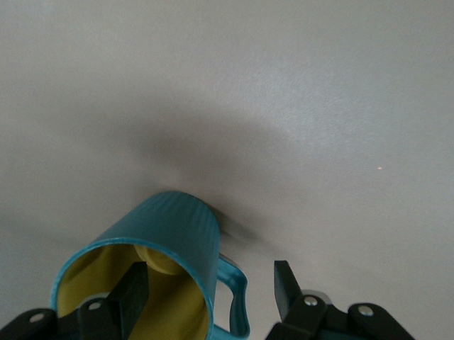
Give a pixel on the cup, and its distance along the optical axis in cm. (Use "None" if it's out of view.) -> [163, 272], 22.0 centimetres
